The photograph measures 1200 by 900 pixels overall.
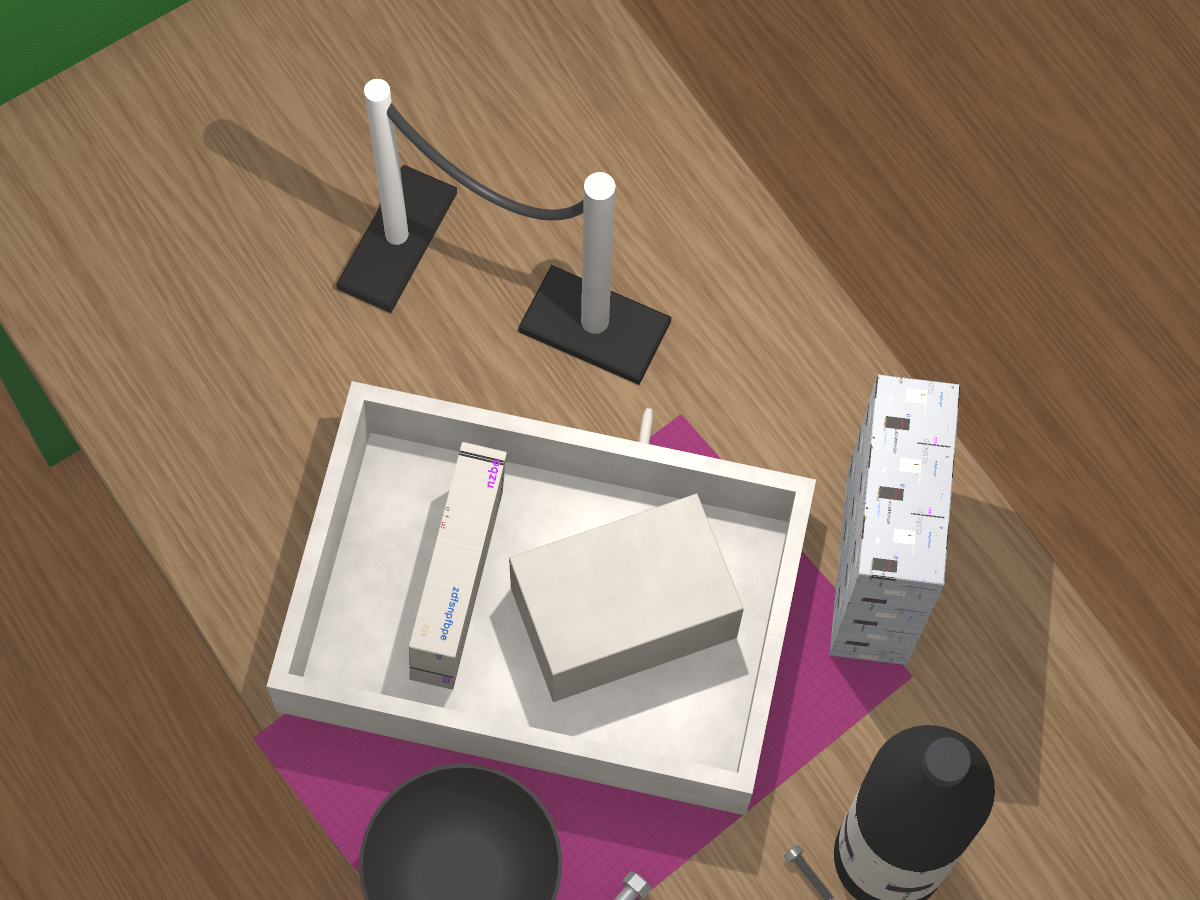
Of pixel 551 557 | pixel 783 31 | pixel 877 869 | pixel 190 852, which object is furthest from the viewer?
pixel 783 31

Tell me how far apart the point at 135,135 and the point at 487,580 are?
511 mm

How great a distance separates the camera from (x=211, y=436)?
81.08 inches

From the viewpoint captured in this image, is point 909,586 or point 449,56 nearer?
point 909,586

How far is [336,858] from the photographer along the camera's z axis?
267.3 cm

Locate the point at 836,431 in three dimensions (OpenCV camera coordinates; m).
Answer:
(0.197, -0.015, 2.070)

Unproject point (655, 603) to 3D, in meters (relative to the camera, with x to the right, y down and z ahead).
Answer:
(0.043, 0.119, 1.927)

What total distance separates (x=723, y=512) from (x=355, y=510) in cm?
30.1

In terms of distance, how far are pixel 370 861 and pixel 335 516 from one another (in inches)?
10.79

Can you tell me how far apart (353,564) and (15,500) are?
92.0cm

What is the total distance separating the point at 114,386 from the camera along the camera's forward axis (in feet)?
6.80

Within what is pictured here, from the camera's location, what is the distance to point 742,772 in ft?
6.19

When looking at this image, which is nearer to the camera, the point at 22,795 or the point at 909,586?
the point at 909,586

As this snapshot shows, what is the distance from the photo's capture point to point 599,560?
6.360 ft

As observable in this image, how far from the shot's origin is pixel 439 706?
197.7 cm

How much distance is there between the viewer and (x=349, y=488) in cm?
201.4

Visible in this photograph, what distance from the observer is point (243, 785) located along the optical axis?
2700mm
